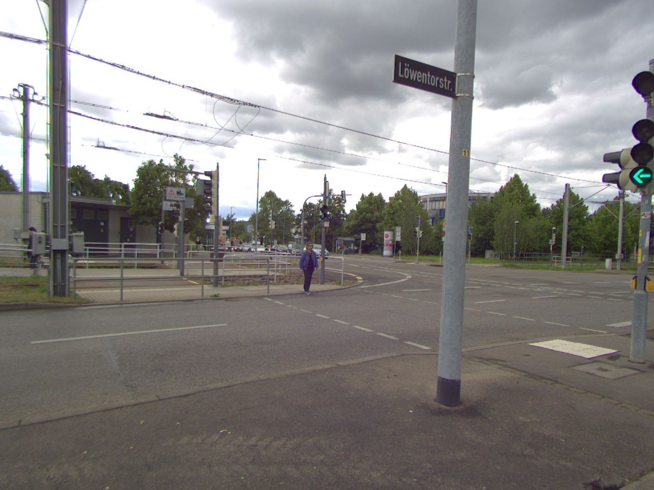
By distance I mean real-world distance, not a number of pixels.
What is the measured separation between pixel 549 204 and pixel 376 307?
6835cm

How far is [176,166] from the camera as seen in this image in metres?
31.6

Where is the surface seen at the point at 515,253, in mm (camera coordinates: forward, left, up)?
(58274, -25804, -1151)

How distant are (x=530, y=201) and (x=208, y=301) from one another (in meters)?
64.0

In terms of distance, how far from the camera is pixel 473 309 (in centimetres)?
1002

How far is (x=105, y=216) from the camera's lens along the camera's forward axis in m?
29.7

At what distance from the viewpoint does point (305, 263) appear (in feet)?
42.2

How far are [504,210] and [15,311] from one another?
5573cm

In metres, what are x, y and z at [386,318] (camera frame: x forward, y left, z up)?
(8.22, -1.15, -1.39)

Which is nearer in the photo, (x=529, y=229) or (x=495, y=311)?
(x=495, y=311)

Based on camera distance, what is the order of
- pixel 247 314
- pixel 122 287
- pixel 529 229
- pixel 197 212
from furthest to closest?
pixel 529 229 → pixel 197 212 → pixel 122 287 → pixel 247 314

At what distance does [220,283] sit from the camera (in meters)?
13.6

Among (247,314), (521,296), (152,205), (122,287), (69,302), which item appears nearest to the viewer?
(247,314)

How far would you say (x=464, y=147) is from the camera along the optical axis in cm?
355

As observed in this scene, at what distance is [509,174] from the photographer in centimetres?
6725

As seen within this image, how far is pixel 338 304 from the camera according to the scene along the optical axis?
10029mm

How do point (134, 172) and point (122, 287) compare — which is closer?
point (122, 287)

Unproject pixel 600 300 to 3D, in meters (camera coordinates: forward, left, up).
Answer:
(12.44, -7.93, -1.56)

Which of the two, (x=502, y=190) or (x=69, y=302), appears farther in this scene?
(x=502, y=190)

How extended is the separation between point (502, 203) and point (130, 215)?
1771 inches

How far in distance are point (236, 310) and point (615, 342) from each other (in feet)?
21.9

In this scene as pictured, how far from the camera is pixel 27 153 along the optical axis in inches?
796

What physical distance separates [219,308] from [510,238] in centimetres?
5181
